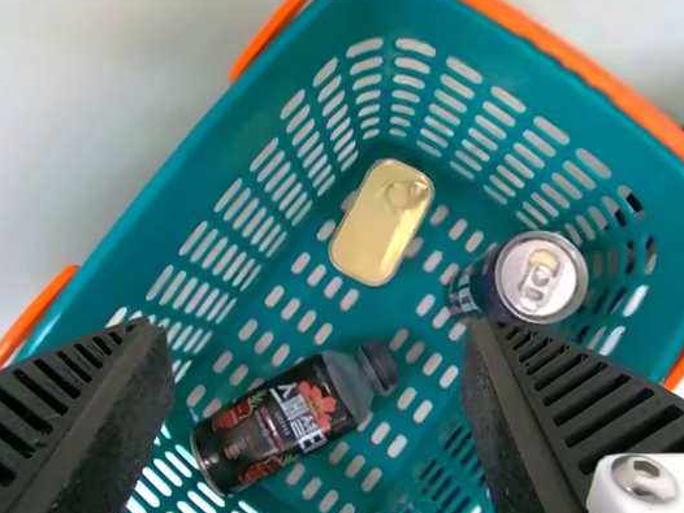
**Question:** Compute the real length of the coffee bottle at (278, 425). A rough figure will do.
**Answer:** 16 centimeters

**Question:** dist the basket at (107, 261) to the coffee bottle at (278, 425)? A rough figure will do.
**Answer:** 18 centimeters

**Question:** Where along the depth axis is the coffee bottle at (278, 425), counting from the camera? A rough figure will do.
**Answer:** 37 centimeters

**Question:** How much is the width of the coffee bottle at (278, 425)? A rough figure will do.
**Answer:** 6 centimeters

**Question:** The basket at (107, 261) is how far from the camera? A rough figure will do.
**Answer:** 25 centimeters

